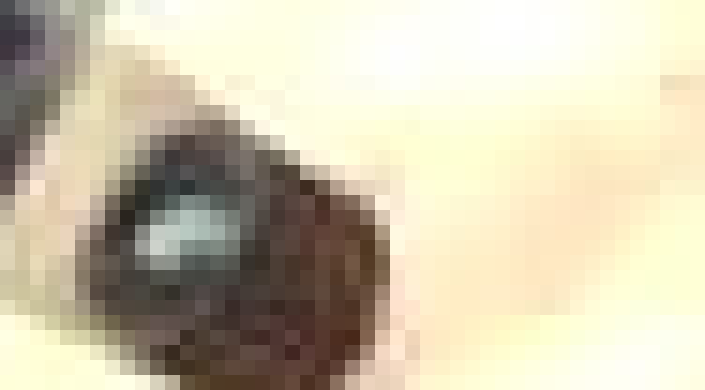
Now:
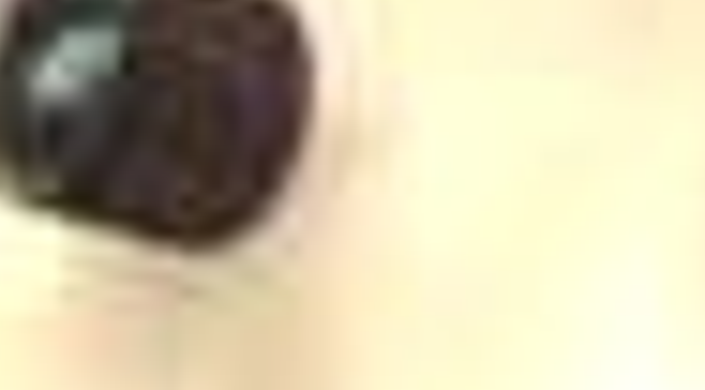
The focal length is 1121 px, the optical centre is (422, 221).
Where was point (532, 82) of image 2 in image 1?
[593, 343]
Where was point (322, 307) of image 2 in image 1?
out of view
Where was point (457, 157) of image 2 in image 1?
out of view
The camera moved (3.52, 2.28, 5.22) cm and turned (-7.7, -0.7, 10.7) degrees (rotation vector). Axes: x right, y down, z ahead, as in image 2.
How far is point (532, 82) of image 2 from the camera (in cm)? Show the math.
Match in image 1: (593, 343)
Lens distortion: small
Without the rotation = (593, 343) rotated by (7.7, 0.7, -10.7) degrees = (612, 158)
Parallax in x = 612 - 532 = 80 px
Pixels from centre = 612 - 422 = 190 px
Depth = (focal length * move right - pixels from centre * move ahead) / parallax = (1121 * 3.52 - 190 * 5.22) / 80 = (3945.92 - 991.8) / 80 = 2954.12 / 80 = 36.9 cm
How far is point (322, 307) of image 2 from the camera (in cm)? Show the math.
Match in image 1: out of view, so can't triangulate
Estimated depth ≈ 41.4 cm
